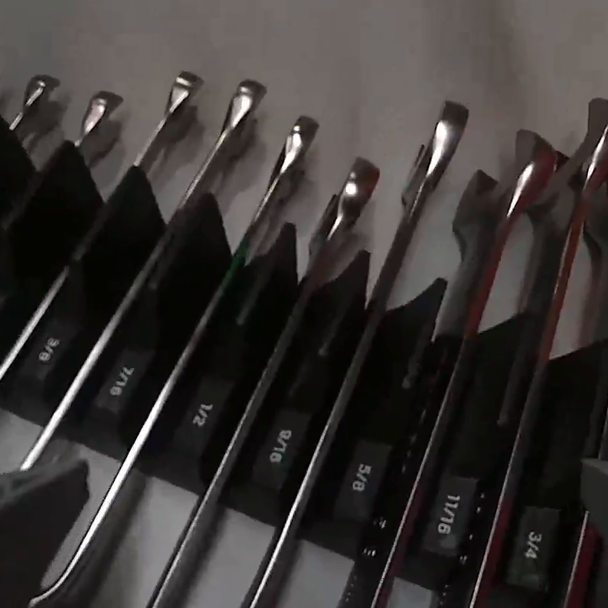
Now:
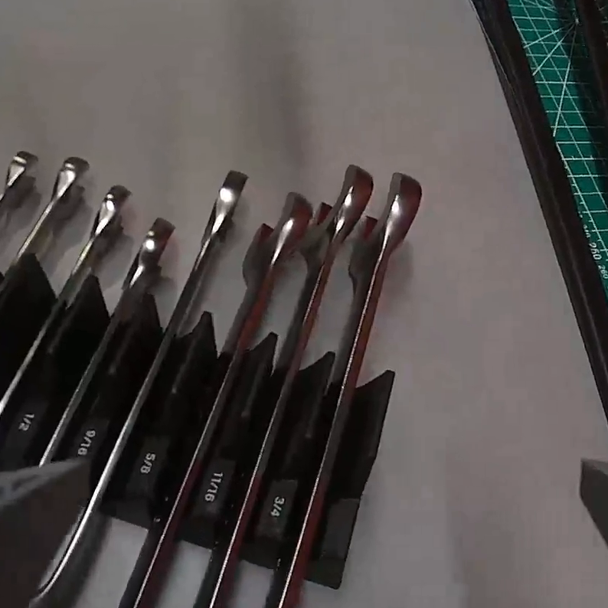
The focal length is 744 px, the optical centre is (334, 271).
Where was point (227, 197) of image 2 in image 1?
[443, 134]
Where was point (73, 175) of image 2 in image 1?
[249, 103]
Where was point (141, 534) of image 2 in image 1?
[344, 567]
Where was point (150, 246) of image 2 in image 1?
[351, 191]
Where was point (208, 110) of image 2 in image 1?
[400, 34]
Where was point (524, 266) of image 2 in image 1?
out of view
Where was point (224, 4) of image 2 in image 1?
out of view
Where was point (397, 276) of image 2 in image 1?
out of view
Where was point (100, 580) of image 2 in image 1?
out of view
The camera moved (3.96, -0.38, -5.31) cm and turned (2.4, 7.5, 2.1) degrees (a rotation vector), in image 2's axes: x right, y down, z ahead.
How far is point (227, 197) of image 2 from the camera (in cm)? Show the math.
Match in image 1: (443, 134)
Lens distortion: small
Without the rotation = (443, 134) rotated by (-2.4, -7.5, -2.1) degrees = (340, 165)
Disparity in x = 340 - 227 = 113 px
Pixels from centre = 340 - 334 = 6 px
Depth = (focal length * move right - pixels from centre * move ahead) / disparity = (744 * 3.96 - 6 * (-5.31)) / 113 = (2946.24 - (-31.86)) / 113 = 2978.1 / 113 = 26.4 cm
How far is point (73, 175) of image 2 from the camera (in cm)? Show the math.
Match in image 1: (249, 103)
Lens distortion: small
Without the rotation = (249, 103) rotated by (-2.4, -7.5, -2.1) degrees = (144, 137)
Disparity in x = 144 - 73 = 71 px
Pixels from centre = 144 - 334 = -190 px
Depth = (focal length * move right - pixels from centre * move ahead) / disparity = (744 * 3.96 - (-190) * (-5.31)) / 71 = (2946.24 - 1008.9) / 71 = 1937.34 / 71 = 27.3 cm
